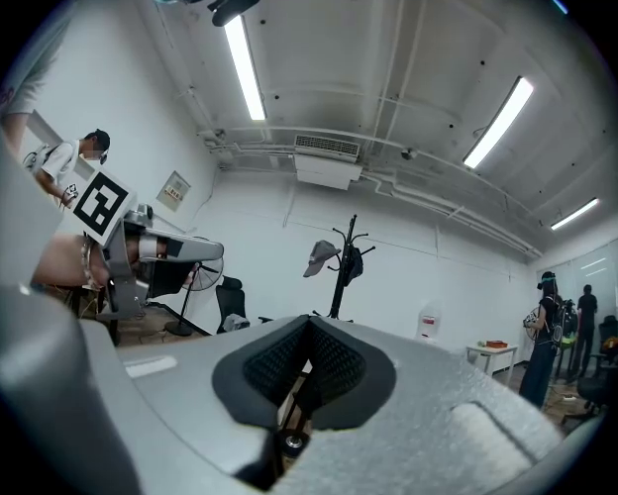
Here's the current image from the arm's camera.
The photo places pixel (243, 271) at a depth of 7 feet.
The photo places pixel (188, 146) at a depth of 6 feet.
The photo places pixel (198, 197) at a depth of 8 feet.
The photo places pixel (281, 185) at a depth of 8 feet.
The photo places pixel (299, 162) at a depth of 6 feet.
